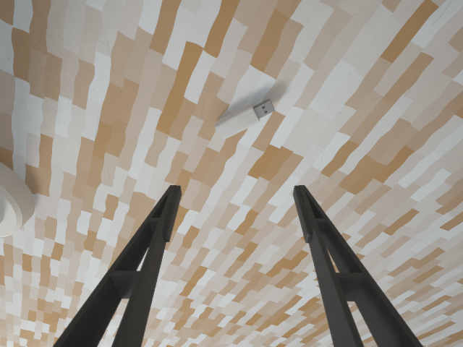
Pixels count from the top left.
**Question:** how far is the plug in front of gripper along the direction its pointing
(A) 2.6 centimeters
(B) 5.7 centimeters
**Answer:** B

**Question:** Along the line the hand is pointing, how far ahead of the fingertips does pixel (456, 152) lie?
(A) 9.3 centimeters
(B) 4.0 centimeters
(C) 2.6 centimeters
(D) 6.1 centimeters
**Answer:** D

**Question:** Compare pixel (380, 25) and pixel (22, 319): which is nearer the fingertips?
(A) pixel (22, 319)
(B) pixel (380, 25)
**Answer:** B

